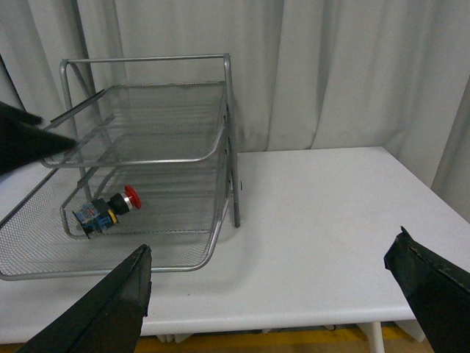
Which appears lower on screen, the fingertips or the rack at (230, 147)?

the fingertips

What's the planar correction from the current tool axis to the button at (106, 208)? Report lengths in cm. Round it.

left 18, then down 15

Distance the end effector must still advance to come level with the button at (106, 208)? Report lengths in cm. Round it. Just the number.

23

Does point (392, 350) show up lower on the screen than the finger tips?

yes

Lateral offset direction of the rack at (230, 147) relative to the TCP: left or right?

left

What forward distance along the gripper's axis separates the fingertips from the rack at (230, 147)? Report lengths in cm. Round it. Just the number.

37

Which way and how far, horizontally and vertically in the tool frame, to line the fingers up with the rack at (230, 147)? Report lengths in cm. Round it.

left 2, then down 13

